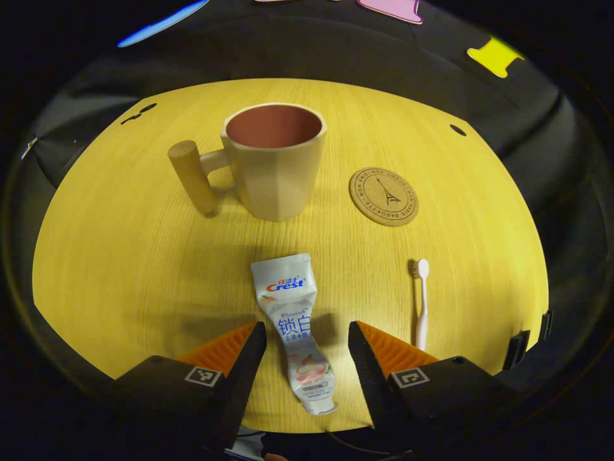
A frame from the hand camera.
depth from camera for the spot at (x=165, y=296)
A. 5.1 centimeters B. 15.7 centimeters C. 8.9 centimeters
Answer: B
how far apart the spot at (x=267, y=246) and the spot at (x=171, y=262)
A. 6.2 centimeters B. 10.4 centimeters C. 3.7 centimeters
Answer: B
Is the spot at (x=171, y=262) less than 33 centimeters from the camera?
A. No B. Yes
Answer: B
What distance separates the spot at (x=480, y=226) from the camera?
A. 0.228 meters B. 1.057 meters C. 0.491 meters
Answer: A
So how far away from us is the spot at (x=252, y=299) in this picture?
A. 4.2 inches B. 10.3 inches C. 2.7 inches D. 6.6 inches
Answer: D
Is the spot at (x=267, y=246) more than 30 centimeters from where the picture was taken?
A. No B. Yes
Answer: A
